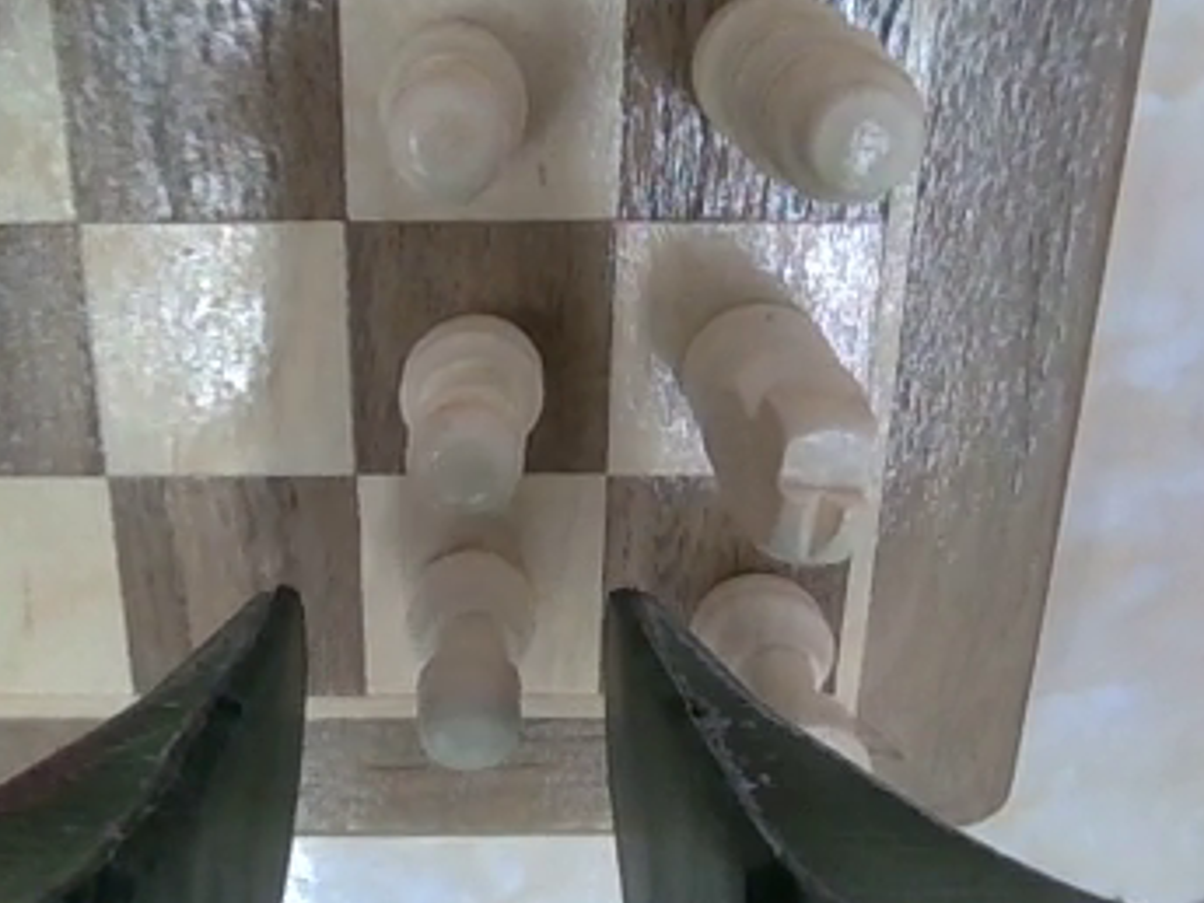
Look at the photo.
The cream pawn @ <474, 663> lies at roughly 15.0 cm from the camera.
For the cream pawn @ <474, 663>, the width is 1.1 cm.
